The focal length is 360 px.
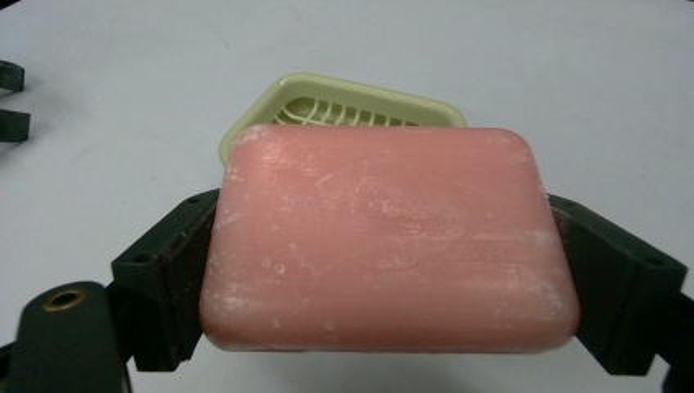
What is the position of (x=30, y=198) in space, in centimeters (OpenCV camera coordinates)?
(-20.7, 0.2, 23.1)

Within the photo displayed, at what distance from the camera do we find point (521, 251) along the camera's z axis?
0.069 metres

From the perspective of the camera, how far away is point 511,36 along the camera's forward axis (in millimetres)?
279

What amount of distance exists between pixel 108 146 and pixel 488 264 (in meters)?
0.277

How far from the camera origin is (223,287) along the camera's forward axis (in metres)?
0.065

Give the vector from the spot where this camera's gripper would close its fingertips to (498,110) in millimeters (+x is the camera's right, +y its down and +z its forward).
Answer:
(90, -63, 119)

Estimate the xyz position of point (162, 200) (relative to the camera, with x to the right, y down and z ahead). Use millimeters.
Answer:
(-113, 3, 218)

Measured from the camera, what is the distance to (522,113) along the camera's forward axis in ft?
0.748

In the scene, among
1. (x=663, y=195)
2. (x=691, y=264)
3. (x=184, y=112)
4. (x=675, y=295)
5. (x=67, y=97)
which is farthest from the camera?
(x=67, y=97)

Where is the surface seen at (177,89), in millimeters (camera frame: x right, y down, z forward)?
(-137, -87, 287)

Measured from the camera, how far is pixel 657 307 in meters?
0.063

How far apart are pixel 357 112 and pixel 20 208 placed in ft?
0.736

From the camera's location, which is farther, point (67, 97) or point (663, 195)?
point (67, 97)

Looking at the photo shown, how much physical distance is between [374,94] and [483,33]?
0.144m

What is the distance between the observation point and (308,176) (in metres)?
0.077

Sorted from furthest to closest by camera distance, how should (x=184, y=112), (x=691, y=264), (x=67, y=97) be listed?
(x=67, y=97), (x=184, y=112), (x=691, y=264)

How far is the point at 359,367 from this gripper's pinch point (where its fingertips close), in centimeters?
7.7

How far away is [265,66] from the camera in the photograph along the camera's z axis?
29.2 cm

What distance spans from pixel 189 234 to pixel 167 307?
0.57 inches

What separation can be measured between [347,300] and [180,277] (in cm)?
3.2

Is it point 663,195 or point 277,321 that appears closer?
point 277,321

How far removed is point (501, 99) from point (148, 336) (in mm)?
241

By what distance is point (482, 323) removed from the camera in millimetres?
63

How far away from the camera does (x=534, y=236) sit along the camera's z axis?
0.071 metres

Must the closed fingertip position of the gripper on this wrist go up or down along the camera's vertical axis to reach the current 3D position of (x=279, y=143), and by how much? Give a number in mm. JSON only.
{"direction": "up", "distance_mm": 19}

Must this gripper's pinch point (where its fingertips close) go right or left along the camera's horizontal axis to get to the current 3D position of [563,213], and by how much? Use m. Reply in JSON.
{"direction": "right", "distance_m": 0.040}
